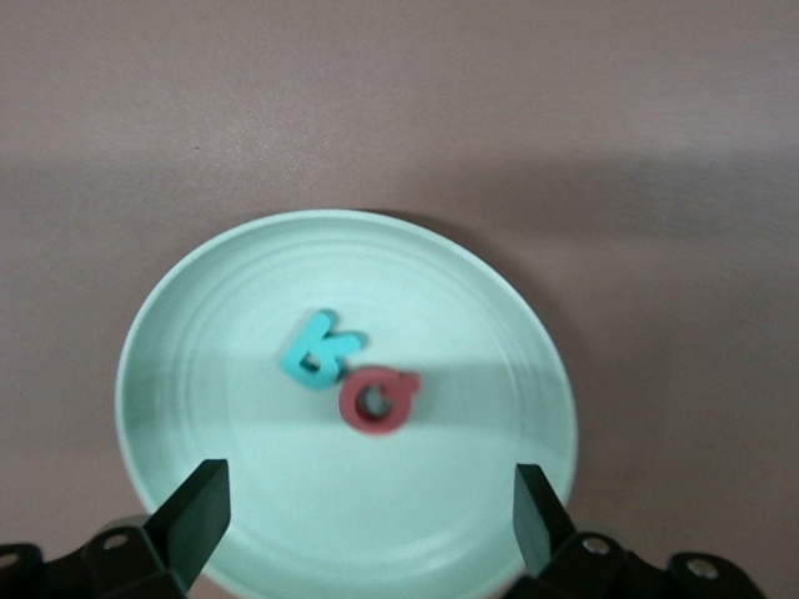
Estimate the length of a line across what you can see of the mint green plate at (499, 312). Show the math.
Real size ≈ 19.6 cm
Edges: (115, 404), (573, 404)
Size in pixels = 573 - 115 = 458 px
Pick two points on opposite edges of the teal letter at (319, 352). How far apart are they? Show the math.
Real size ≈ 2.9 cm
Edges: (298, 382), (335, 333)
Size in pixels = sqrt((335 - 298)^2 + (382 - 333)^2) = 61 px
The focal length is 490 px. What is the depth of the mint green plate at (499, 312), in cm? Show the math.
Depth = focal length * real size / size in pixels = 490 * 19.6 / 458 = 21.0 cm
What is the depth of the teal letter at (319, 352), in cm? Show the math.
Depth = focal length * real size / size in pixels = 490 * 2.9 / 61 = 23.3 cm
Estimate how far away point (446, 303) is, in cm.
20.6
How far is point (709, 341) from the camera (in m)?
0.21
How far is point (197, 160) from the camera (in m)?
0.21
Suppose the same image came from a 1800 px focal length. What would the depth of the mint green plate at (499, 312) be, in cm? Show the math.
Depth = focal length * real size / size in pixels = 1800 * 19.6 / 458 = 77.0 cm
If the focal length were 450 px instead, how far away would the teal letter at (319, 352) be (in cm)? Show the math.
Depth = focal length * real size / size in pixels = 450 * 2.9 / 61 = 21.4 cm
